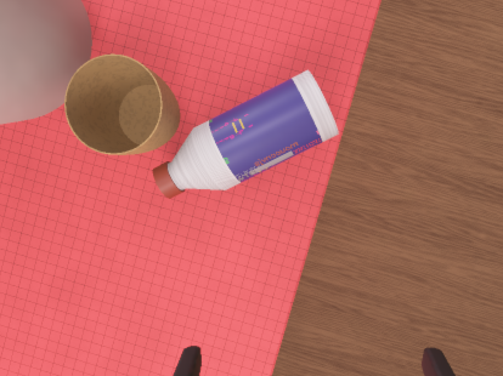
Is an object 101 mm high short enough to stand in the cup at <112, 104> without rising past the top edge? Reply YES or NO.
NO
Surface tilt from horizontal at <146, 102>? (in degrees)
0
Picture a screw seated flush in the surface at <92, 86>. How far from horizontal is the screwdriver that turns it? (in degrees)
4
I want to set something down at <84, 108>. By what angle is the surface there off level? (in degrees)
87
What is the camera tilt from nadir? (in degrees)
9
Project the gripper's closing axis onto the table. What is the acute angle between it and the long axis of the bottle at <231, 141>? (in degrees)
27
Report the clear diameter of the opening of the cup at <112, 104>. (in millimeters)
74
